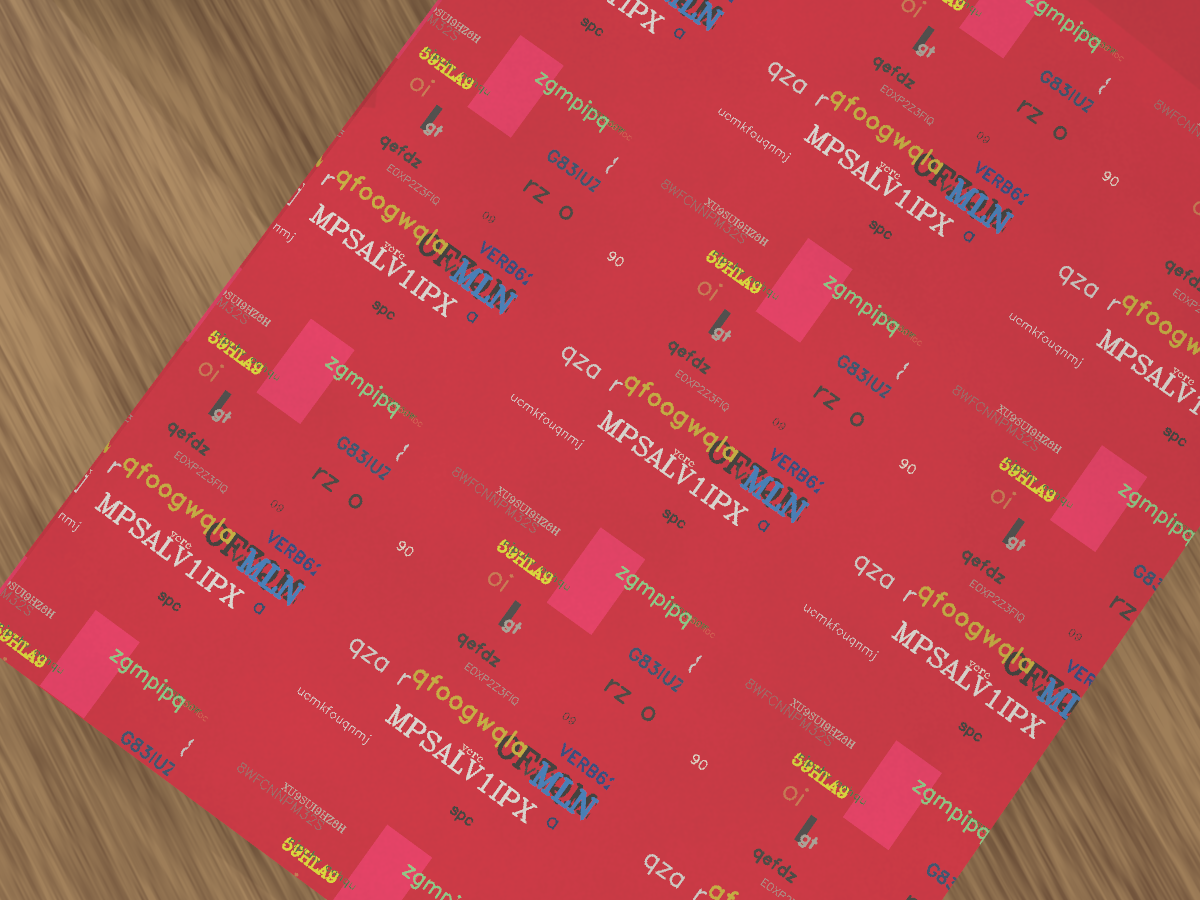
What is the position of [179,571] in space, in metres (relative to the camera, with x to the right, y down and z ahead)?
(-0.074, 0.021, 0.224)

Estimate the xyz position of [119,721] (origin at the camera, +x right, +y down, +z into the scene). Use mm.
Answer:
(-84, 47, 223)

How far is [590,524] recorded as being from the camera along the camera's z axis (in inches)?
8.84

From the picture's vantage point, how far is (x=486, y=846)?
22.1 centimetres

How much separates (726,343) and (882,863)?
9.4 centimetres

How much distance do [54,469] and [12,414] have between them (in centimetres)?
1.4

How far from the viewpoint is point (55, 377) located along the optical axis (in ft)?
0.812

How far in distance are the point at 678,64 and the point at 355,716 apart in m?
0.129

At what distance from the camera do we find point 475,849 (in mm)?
221

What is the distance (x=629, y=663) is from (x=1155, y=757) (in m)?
0.105

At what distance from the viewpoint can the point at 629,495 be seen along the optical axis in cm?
22.5

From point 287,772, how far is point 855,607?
10.3 centimetres

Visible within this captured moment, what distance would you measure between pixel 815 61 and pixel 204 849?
0.607 feet

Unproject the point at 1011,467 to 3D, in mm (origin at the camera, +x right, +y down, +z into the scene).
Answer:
(72, 3, 225)

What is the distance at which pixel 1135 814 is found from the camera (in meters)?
0.242

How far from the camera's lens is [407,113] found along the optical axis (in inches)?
9.02

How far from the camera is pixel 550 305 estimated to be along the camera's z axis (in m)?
0.227

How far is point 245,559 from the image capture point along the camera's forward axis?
224mm
